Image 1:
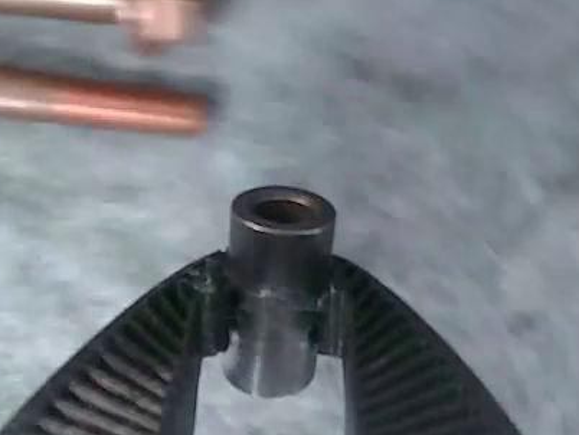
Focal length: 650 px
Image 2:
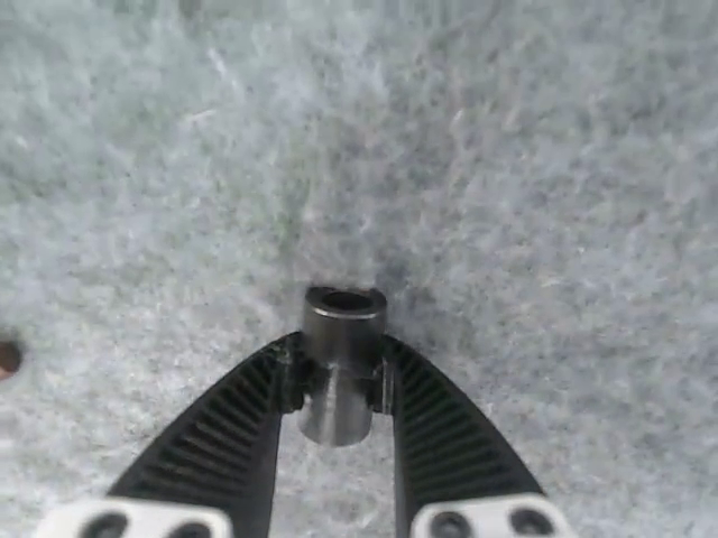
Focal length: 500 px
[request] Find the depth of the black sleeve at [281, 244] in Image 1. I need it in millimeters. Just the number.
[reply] 104
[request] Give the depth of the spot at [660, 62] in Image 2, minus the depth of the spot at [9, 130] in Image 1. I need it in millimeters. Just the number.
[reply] -33
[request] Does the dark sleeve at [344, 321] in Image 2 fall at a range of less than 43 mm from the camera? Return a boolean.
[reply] false
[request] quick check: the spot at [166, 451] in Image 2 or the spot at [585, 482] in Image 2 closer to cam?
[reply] spot at [166, 451] in Image 2
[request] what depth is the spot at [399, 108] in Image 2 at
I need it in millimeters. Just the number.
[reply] 104
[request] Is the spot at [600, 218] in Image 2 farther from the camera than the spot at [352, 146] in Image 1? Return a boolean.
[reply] false
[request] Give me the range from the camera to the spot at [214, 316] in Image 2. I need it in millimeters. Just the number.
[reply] 124
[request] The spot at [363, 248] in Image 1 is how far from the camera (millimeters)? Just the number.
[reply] 139
